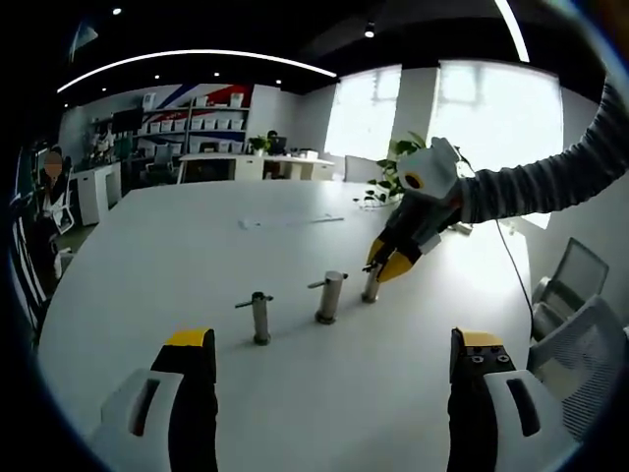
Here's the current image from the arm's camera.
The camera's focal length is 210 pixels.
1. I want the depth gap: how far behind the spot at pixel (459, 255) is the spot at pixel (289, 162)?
3.100 meters
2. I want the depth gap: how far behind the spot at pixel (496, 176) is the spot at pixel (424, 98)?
1.939 meters
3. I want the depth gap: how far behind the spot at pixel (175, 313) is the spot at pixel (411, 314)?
0.082 meters
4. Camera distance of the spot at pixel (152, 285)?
0.217 meters
